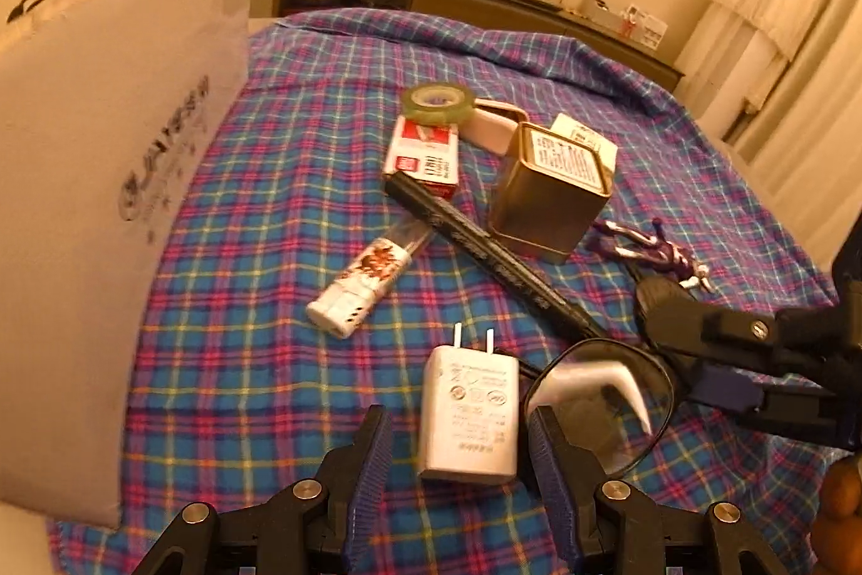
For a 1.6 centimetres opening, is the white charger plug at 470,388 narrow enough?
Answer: no
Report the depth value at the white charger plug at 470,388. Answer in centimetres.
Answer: 13 centimetres
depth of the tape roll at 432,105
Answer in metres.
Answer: 0.21 metres
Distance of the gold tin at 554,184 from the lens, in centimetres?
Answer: 16 centimetres
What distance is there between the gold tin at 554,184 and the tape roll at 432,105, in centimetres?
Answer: 10 centimetres
